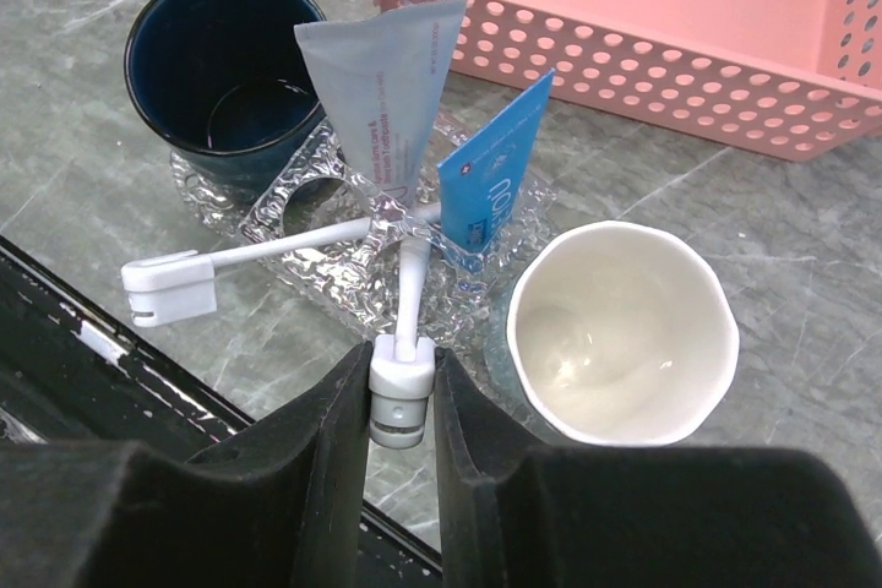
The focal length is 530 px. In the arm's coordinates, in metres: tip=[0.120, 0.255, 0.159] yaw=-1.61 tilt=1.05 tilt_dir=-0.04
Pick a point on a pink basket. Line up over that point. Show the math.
Pink basket: pixel (774, 76)
Where the gripper would land: (401, 358)
Error right in the picture: about 0.173 m
Error up in the picture: about 0.137 m
Picture right, in the arm's axes = (cos(yaw), sin(yaw)) = (cos(-1.61), sin(-1.61)) = (-0.039, -0.999)
Picture up, in the arm's axes = (-sin(yaw), cos(yaw)) = (0.999, -0.039)
Move = error right * picture right + error up * picture up = 0.173 * (-0.039, -0.999) + 0.137 * (0.999, -0.039) = (0.130, -0.178) m
New position = tip + move = (0.120, 0.255) + (0.130, -0.178) = (0.250, 0.077) m
Distance to move = sqrt(0.130^2 + (-0.178)^2) = 0.220 m
Lined up to begin with (within 0.02 m)? 0.220 >= 0.02, so no
